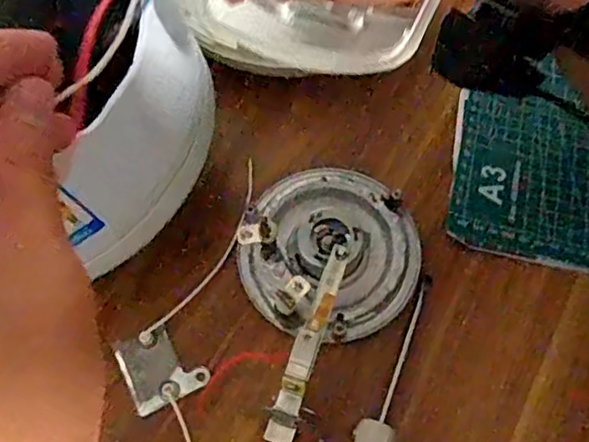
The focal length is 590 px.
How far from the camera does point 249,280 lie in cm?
36.3

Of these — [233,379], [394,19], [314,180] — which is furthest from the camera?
[314,180]

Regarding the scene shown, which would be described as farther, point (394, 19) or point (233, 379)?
point (233, 379)

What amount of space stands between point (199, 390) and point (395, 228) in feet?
0.496

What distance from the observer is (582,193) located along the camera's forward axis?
15.23 inches

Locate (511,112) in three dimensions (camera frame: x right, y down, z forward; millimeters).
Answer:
(142, -71, 386)

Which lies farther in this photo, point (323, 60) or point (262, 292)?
point (262, 292)

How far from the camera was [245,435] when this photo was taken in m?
0.333

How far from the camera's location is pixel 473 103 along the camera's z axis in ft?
1.291

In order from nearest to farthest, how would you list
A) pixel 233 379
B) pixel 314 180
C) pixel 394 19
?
pixel 394 19
pixel 233 379
pixel 314 180

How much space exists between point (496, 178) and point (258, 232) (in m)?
0.178

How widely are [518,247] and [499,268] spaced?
0.020 m

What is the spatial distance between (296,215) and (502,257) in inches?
5.37

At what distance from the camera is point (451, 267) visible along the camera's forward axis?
388 millimetres

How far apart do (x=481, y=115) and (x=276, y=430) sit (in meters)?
0.240

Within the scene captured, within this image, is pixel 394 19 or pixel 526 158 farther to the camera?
pixel 526 158

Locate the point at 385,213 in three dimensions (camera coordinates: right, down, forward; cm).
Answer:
(5.7, -0.5, 36.9)

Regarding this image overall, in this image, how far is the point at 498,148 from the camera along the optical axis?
0.400 meters

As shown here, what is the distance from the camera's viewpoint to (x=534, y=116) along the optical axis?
38.2cm

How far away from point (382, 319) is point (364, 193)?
8.1cm

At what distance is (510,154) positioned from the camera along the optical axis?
39.8 cm

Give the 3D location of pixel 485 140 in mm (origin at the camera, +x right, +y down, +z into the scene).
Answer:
(130, -55, 400)

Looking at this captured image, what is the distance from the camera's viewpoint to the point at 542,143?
15.25 inches
